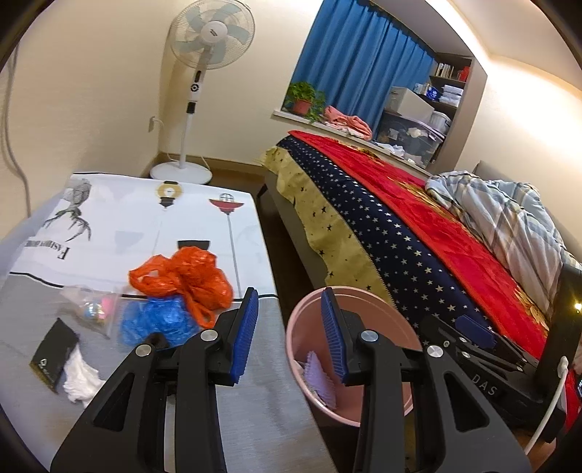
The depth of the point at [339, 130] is 156.2 centimetres.
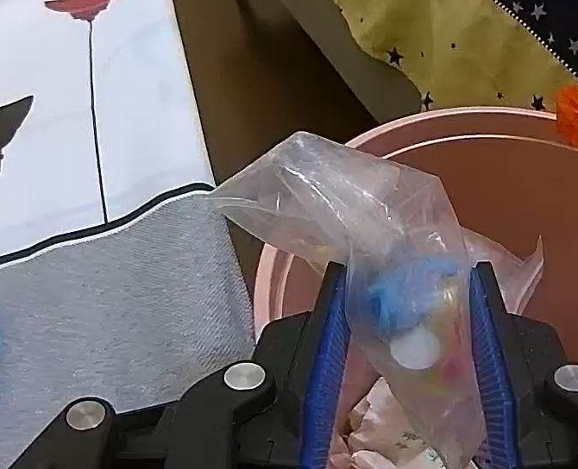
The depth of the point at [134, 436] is 7.8 centimetres.
